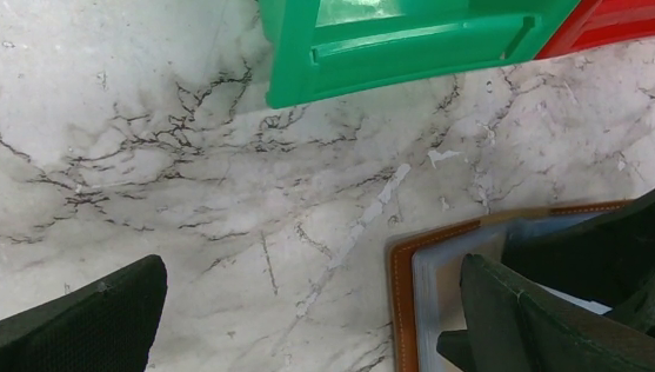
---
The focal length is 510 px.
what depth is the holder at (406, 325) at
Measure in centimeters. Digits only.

25.9

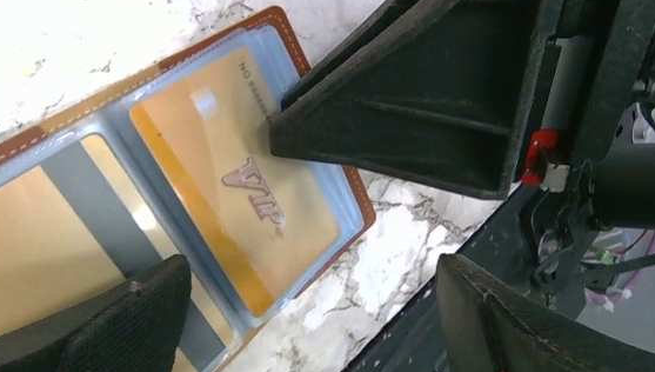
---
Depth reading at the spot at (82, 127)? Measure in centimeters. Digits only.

15.5

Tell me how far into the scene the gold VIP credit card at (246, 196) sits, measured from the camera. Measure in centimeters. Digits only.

18.4

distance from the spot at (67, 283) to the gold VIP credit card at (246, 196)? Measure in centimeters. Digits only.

6.4

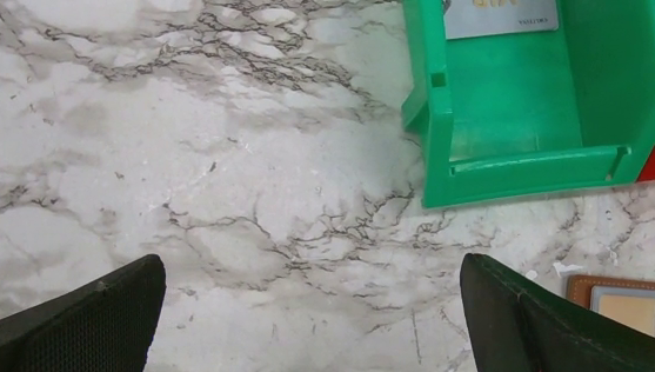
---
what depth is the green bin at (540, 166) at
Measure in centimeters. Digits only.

26.3

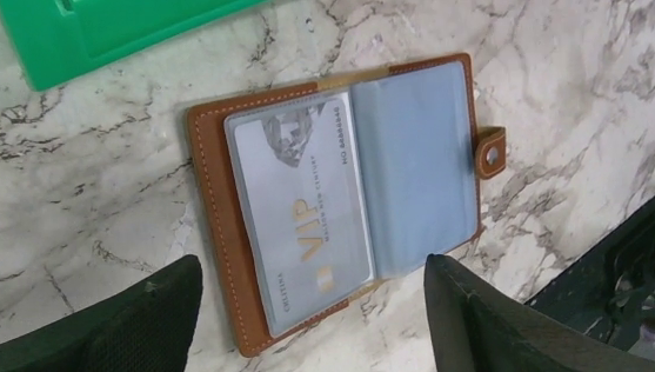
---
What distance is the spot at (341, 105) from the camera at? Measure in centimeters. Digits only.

22.0

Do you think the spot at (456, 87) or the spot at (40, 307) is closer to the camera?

spot at (40, 307)

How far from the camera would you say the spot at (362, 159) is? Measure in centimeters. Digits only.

22.8

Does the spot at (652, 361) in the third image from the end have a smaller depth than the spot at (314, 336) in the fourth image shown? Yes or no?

Yes

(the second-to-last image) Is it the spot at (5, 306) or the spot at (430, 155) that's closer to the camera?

spot at (430, 155)

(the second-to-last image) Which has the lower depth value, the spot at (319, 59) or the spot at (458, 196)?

spot at (458, 196)

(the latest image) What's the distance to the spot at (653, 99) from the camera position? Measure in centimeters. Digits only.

41.3

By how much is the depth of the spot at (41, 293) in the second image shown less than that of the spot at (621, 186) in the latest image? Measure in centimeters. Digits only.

25.9

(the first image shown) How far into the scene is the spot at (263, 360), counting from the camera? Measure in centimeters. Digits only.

24.3

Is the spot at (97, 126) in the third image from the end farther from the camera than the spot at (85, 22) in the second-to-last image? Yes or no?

No

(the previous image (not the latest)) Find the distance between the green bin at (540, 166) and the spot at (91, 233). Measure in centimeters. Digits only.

25.5

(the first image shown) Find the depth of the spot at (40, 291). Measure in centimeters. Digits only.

20.1

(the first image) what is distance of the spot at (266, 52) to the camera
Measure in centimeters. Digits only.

21.3

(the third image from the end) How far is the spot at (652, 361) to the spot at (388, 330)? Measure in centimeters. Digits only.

18.8

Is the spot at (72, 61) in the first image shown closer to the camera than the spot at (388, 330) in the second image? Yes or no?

Yes

